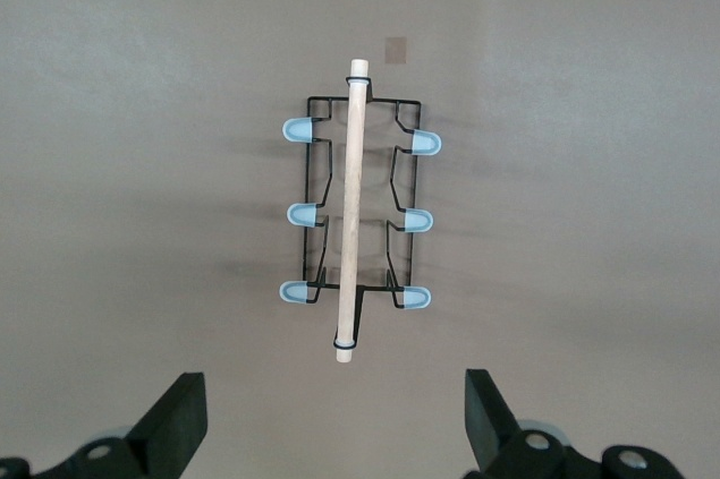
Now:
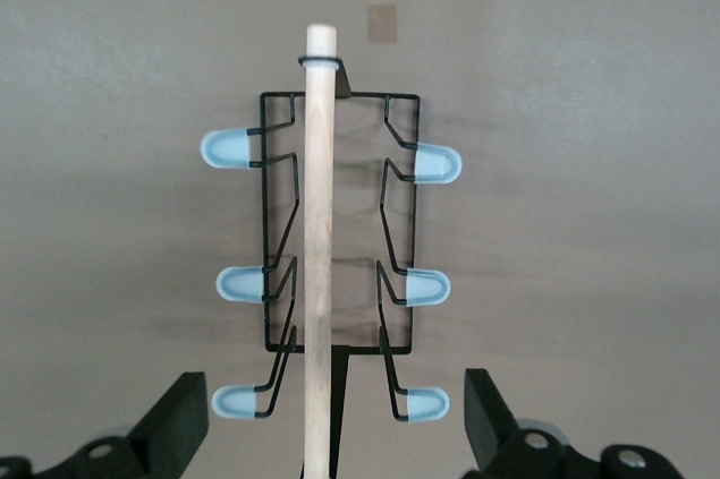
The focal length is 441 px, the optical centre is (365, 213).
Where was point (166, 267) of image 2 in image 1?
[232, 222]
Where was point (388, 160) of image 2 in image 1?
[396, 146]
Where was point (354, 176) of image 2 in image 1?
[372, 158]
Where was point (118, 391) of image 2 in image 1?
[191, 314]
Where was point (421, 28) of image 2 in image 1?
[423, 54]
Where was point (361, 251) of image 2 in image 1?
[375, 214]
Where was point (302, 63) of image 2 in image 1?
[347, 81]
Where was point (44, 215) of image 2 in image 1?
[147, 181]
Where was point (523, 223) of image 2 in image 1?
[494, 197]
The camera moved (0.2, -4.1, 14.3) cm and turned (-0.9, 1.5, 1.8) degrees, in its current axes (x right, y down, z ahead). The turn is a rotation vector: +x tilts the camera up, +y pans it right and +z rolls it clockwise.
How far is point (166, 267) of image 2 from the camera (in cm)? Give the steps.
Match in image 1: (232, 222)
Lens distortion: small
Corrected for the turn = (232, 222) rotated by (0.9, -1.5, -1.8) degrees = (220, 220)
Parallax in x = 220 - 166 = 54 px
Pixels from centre = 220 - 365 = -145 px
Depth = (focal length * move right - pixels from centre * move ahead) / parallax = (441 * 0.2 - (-145) * 14.3) / 54 = (88.2 - (-2073.5)) / 54 = 2161.7 / 54 = 40.0 cm
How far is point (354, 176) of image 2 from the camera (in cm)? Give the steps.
Match in image 1: (372, 158)
Lens distortion: small
Corrected for the turn = (372, 158) rotated by (0.9, -1.5, -1.8) degrees = (359, 151)
Parallax in y = 151 - 176 = -25 px
Pixels from centre = 151 - 213 = -62 px
Depth = (focal length * move down - pixels from centre * move ahead) / parallax = (441 * (-4.1) - (-62) * 14.3) / (-25) = (-1808.1 - (-886.6)) / (-25) = -921.5 / (-25) = 36.9 cm
